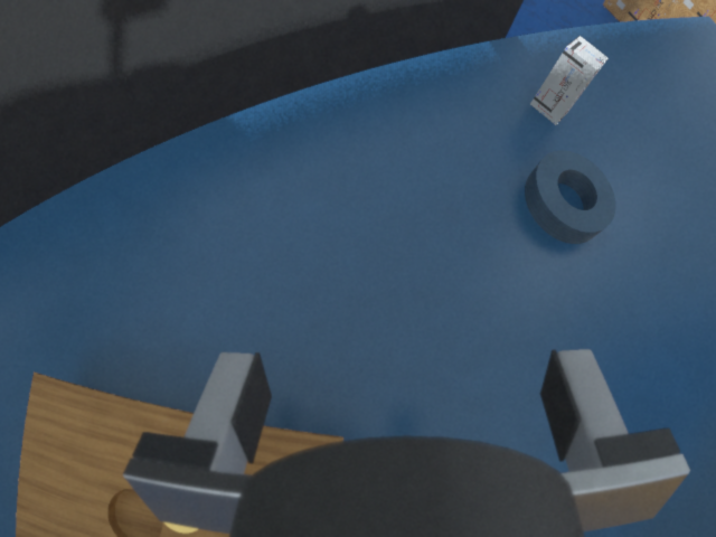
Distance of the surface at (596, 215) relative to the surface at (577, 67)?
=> 10.6cm
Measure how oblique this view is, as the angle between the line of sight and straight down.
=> 22°
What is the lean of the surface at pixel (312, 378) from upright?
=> 90°
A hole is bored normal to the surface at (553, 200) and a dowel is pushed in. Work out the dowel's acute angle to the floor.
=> 90°
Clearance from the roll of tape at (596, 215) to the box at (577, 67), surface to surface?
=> 4.0cm
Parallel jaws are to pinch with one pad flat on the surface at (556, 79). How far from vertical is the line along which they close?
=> 90°
